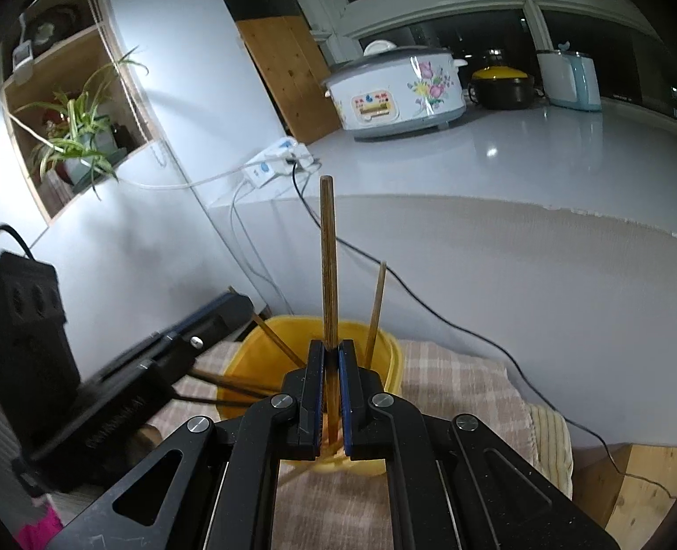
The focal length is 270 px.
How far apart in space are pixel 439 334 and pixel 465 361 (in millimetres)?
64

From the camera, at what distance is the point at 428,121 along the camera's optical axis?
1.247 ft

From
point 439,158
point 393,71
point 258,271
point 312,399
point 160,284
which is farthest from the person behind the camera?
point 258,271

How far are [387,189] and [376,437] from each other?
242 millimetres

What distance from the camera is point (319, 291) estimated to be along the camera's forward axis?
492 millimetres

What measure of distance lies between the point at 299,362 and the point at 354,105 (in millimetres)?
407

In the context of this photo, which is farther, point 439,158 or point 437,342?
point 437,342

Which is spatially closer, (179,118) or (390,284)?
(390,284)

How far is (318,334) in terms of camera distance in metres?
0.238

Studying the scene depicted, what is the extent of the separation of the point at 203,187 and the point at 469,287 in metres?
0.548

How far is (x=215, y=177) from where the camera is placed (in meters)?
0.543

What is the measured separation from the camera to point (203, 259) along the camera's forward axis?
56.7cm

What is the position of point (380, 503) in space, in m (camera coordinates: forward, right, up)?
(0.191, 0.043, -0.219)

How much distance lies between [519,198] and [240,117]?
0.625 metres

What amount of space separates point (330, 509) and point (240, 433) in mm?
239

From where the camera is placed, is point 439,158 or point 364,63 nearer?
point 439,158

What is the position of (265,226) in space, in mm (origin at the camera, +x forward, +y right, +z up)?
(448, -125, 82)

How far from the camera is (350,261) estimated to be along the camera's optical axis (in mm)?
374

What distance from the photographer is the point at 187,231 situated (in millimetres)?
526

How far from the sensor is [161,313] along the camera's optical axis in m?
0.503

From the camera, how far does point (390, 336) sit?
18.5 centimetres

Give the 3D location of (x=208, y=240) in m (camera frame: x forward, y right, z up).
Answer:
(0.570, -0.298, 0.080)

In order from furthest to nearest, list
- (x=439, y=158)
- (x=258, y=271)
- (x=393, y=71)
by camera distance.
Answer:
(x=258, y=271) → (x=393, y=71) → (x=439, y=158)
